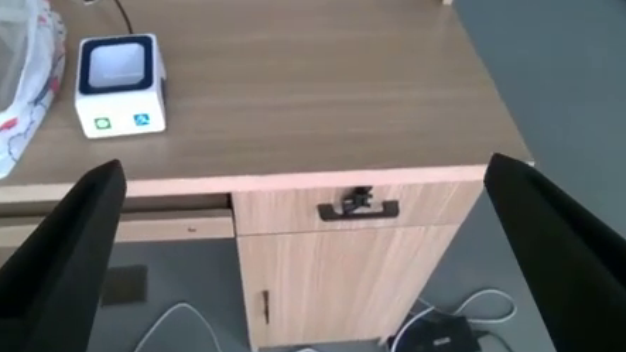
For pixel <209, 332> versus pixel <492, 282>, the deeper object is pixel <492, 282>.
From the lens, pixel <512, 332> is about 4.0 ft away.
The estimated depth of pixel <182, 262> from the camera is 3.9 ft.
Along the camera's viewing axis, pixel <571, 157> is 5.2 ft out.
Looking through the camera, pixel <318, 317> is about 3.1 ft away.
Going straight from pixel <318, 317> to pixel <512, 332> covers 1.9 ft.
